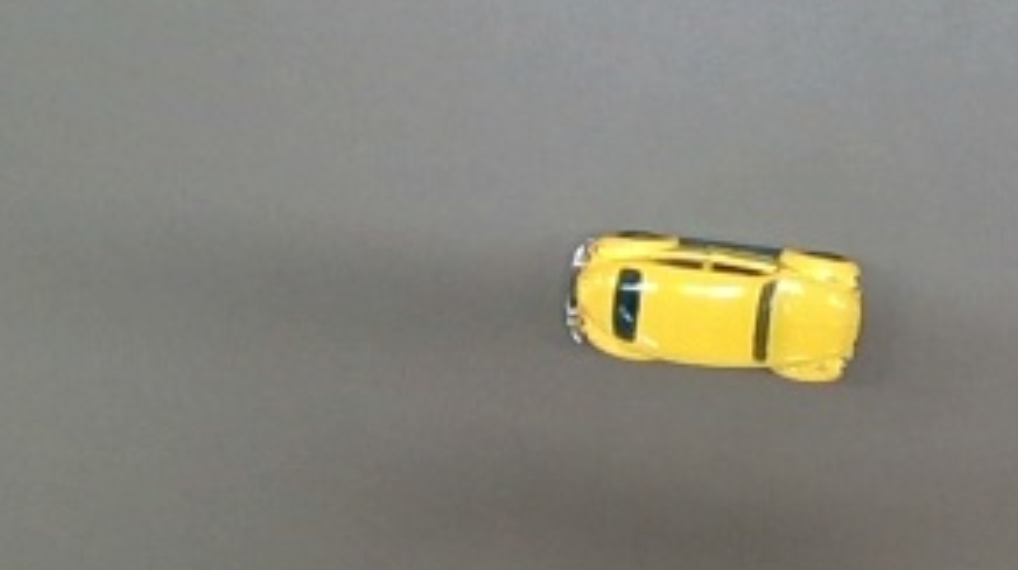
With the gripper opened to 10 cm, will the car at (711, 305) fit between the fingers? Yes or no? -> yes
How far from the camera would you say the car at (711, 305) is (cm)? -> Depth: 48.4 cm.
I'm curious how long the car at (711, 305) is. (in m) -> Somewhere around 0.106 m.
